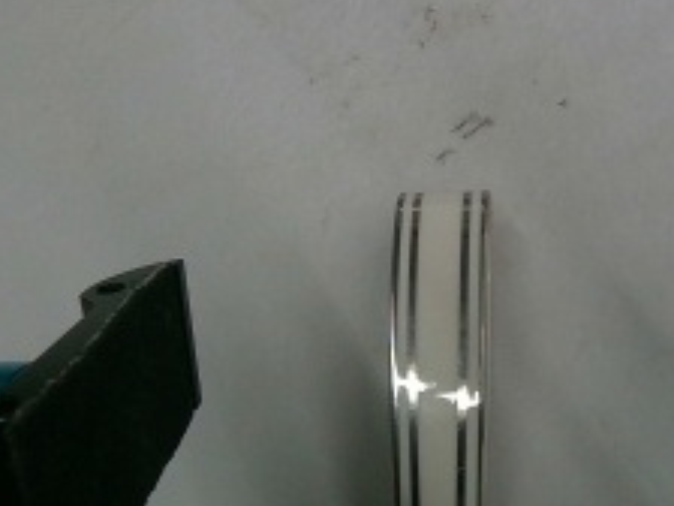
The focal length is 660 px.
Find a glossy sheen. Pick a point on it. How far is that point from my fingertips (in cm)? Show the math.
Where the fingertips would meet: pixel (461, 302), depth ~ 11.2 cm
Glossy sheen: pixel (443, 387), depth ~ 10.8 cm
Forward = object depth - fingertip depth = 10.8 - 11.2 = -0.4 cm
Right of the fingertips ~ -0.3 cm
Down from the fingertips ~ 1.4 cm
Straight-line distance = sqrt(forward**2 + right**2 + down**2) = sqrt((-0.4)**2 + (-0.3)**2 + 1.4**2) = 1.5 cm
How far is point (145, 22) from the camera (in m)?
0.174
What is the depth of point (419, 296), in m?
0.112
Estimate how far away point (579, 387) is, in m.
0.124
